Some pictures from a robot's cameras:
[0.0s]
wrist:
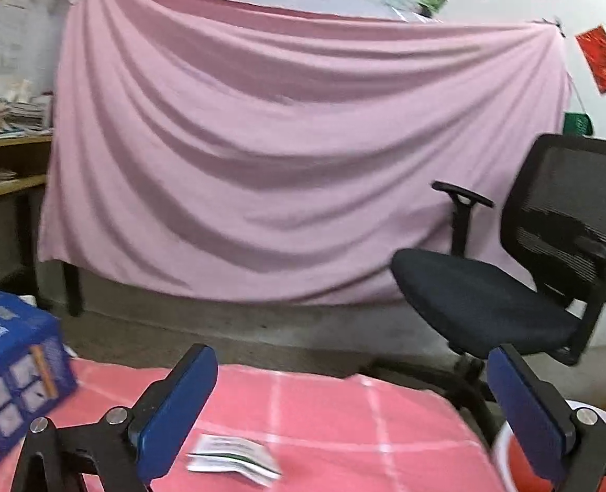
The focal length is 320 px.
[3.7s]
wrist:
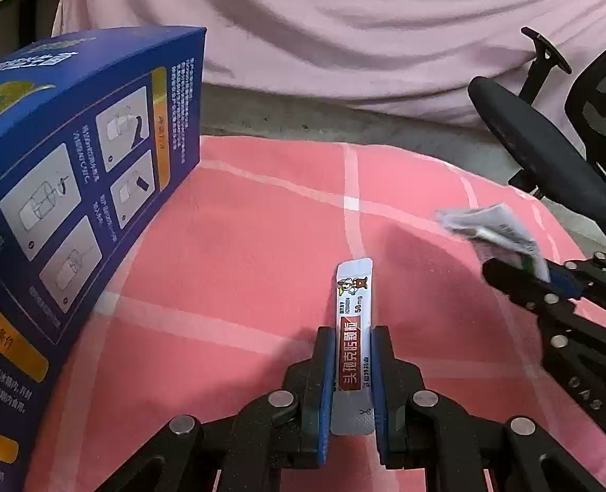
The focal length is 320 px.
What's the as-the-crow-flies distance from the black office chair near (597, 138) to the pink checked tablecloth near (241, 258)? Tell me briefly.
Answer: Estimated: 106 centimetres.
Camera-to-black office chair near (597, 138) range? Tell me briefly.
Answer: Close to 61 centimetres.
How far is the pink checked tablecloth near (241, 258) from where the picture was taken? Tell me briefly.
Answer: Roughly 14 centimetres from the viewpoint.
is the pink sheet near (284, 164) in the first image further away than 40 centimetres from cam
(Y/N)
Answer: Y
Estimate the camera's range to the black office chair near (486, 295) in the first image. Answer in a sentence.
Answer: The camera is 61 centimetres from the black office chair near (486, 295) in the first image.
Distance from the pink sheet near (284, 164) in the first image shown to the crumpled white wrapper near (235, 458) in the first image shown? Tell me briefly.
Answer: Close to 82 centimetres.
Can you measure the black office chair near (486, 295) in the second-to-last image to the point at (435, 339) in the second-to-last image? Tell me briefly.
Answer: Close to 66 centimetres.
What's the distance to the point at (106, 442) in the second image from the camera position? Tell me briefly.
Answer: About 7 centimetres.
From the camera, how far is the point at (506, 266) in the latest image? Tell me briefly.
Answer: Looks like 15 centimetres.
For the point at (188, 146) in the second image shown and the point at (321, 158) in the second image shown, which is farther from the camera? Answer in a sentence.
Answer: The point at (321, 158) in the second image shown is more distant.
